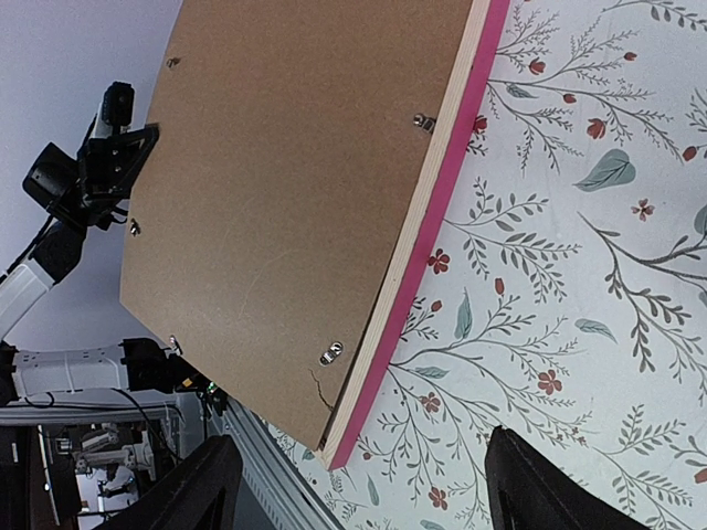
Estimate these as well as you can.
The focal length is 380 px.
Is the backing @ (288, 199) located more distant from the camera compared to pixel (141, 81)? no
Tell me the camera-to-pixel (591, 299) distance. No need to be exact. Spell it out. one hundred sixty-four millimetres
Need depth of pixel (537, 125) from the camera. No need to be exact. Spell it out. one hundred eighty-eight millimetres
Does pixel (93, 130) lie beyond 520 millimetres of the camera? no
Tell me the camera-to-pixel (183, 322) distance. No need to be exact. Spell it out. three hundred fifty-one millimetres
